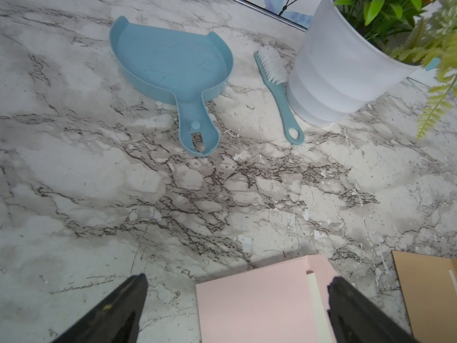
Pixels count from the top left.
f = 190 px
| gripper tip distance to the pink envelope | 3.8 in |
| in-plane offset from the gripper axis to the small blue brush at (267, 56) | 2.0 in to the right and 4.2 in up |
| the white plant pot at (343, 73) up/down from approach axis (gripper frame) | 3.4 in up |
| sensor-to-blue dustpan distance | 9.3 in |
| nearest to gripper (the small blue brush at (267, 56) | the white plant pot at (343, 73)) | the white plant pot |
